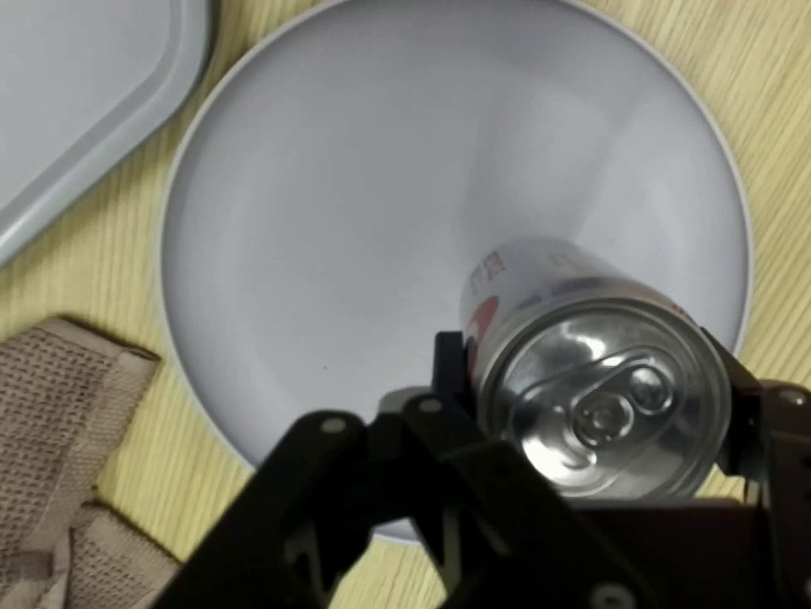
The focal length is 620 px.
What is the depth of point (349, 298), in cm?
29.1
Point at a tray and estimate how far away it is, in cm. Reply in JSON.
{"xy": [52, 79], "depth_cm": 25.9}
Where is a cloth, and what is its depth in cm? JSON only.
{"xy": [23, 419], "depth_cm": 28.6}
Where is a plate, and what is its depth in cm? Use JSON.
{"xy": [424, 129], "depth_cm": 26.7}
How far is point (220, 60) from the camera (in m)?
0.260
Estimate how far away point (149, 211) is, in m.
0.280
